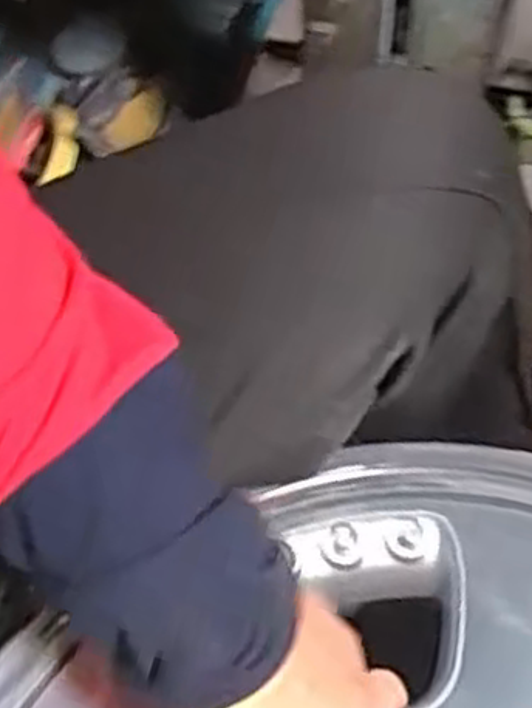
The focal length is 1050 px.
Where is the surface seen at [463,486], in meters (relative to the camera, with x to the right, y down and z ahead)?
(0.093, 0.061, 0.517)

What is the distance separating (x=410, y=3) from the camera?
514 millimetres

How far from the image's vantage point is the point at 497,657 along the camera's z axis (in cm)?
48.3

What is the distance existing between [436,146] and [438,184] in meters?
0.015

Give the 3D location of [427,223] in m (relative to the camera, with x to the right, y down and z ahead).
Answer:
(0.062, -0.050, 0.399)

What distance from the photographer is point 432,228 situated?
400mm

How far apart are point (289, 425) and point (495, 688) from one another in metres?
0.143

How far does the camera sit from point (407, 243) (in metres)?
0.404

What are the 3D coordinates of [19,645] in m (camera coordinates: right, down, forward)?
(-0.107, 0.124, 0.483)

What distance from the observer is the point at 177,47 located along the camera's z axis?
0.971 m

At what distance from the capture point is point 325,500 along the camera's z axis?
0.523 metres

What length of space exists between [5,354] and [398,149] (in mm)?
166

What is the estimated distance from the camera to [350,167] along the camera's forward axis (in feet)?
1.328

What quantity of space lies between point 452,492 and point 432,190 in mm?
177

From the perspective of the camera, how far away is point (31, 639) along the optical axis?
0.483m

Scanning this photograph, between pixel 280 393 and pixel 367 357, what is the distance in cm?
3.8

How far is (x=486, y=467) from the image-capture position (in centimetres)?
51.5
